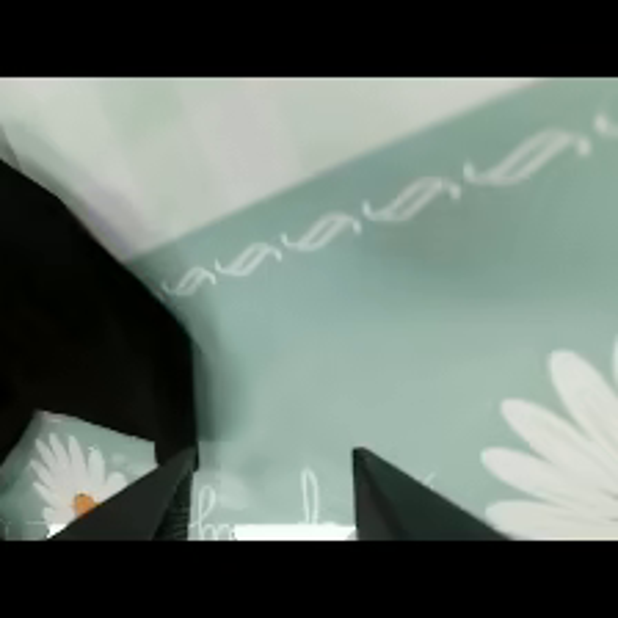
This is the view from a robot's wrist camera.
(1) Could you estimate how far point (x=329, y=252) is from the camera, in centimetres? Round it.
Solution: Approx. 22 cm
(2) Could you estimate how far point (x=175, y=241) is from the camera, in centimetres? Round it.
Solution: Approx. 27 cm
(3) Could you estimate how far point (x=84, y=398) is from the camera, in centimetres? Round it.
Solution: Approx. 34 cm
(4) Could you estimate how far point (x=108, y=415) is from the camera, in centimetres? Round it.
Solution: Approx. 34 cm
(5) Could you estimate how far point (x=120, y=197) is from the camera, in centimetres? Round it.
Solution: Approx. 28 cm
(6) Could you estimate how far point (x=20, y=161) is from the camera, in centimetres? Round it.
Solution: Approx. 31 cm
